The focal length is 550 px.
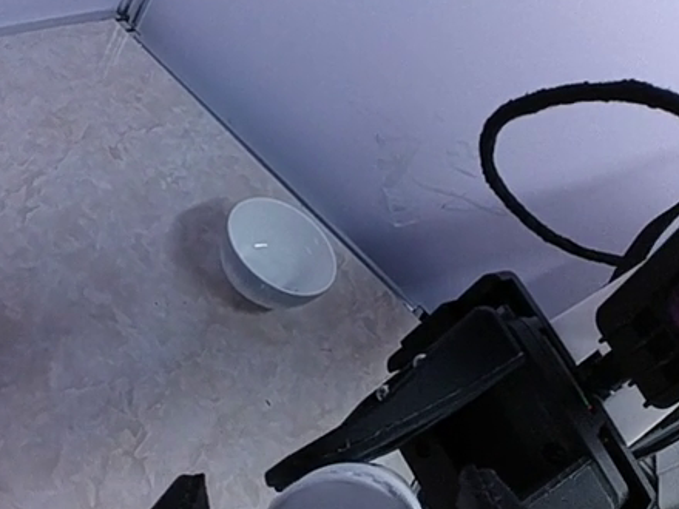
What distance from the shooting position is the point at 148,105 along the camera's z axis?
0.639 m

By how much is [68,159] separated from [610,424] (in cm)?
53.4

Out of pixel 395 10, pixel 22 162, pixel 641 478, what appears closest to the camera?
pixel 641 478

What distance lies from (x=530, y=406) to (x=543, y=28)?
529 millimetres

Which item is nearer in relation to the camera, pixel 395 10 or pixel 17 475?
pixel 17 475

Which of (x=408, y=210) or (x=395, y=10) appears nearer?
(x=395, y=10)

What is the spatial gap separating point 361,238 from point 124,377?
0.435 meters

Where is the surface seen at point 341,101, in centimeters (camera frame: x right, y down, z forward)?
(0.3, -20.3, 70.3)

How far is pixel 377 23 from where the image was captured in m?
0.637

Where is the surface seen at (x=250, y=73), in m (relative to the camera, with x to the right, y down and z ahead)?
(-0.127, -0.259, 0.746)

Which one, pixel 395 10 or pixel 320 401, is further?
pixel 395 10

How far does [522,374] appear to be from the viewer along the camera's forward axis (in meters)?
0.154

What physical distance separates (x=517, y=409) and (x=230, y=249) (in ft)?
1.202

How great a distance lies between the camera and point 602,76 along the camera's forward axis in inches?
21.38

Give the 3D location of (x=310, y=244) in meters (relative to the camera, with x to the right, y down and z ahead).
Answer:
(-0.029, -0.010, 0.562)

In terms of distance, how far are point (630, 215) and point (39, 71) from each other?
2.393 feet

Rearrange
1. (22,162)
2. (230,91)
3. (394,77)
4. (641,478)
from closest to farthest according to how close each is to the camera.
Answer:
(641,478)
(22,162)
(394,77)
(230,91)

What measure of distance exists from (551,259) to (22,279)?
595mm

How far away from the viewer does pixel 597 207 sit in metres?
0.607

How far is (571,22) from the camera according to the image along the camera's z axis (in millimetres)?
534

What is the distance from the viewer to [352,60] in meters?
0.672

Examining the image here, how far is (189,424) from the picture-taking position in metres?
0.422

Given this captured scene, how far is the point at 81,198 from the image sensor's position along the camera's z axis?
19.43 inches
